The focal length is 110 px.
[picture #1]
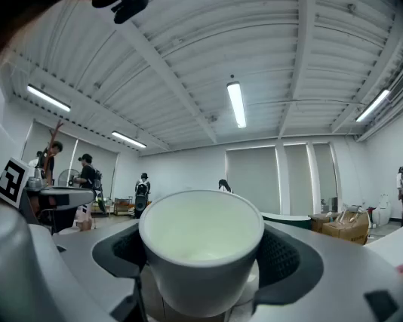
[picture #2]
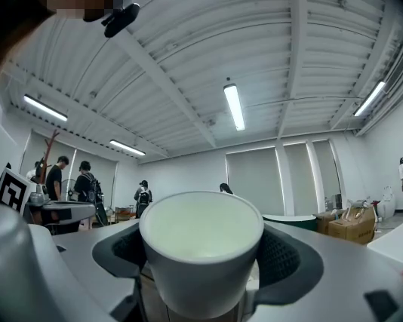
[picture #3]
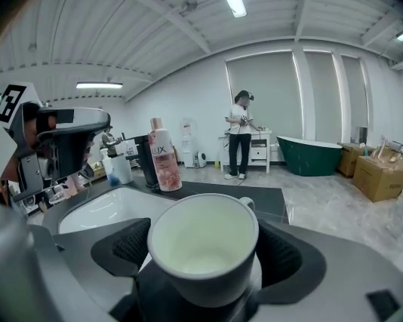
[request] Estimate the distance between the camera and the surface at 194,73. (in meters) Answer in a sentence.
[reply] Along the camera's viewing axis, the surface at 194,73 is 2.81 metres out.
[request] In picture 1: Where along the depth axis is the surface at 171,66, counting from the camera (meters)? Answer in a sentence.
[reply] The image puts the surface at 171,66 at a depth of 1.56 metres.
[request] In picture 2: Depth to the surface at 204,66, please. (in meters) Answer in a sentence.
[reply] The surface at 204,66 has a depth from the camera of 1.52 metres.
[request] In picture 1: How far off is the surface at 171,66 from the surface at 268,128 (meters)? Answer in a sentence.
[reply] A string stretched from the surface at 268,128 to the surface at 171,66 would measure 3.10 metres.
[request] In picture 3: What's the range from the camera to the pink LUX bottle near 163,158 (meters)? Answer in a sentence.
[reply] Measured from the camera, the pink LUX bottle near 163,158 is 0.30 metres away.
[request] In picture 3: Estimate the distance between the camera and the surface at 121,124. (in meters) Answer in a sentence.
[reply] From the lens, the surface at 121,124 is about 4.31 metres away.
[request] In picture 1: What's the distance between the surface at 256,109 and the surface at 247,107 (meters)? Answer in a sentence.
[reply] As the crow flies, the surface at 256,109 to the surface at 247,107 is 0.26 metres.
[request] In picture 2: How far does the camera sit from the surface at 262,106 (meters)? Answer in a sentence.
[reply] The surface at 262,106 is at a depth of 2.33 metres.
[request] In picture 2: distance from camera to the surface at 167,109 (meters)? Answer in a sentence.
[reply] The surface at 167,109 has a depth from the camera of 2.45 metres.
